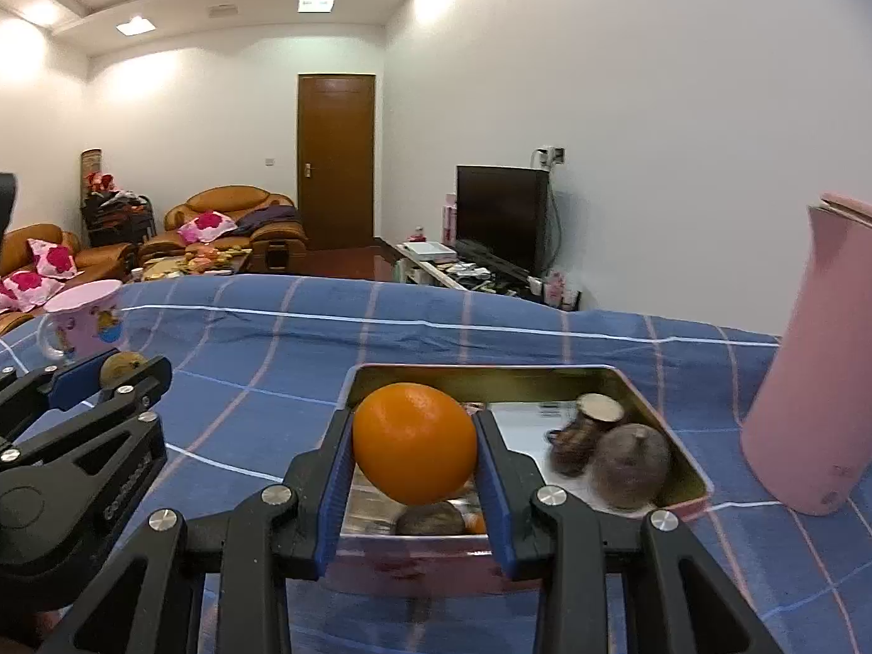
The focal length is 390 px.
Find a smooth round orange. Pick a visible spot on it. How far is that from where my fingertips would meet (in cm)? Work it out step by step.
Where the fingertips would meet: at (412, 428), depth ≈ 12.9 cm
Smooth round orange: at (413, 437), depth ≈ 10.0 cm
Forward = object depth - fingertip depth = 10.0 - 12.9 = -2.9 cm
Right of the fingertips ≈ 0.0 cm
Down from the fingertips ≈ -0.6 cm
Distance = sqrt(forward^2 + right^2 + down^2) = sqrt((-2.9)^2 + 0.0^2 + (-0.6)^2) = 3.0 cm
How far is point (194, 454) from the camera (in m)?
0.231
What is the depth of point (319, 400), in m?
0.303
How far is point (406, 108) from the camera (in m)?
3.248
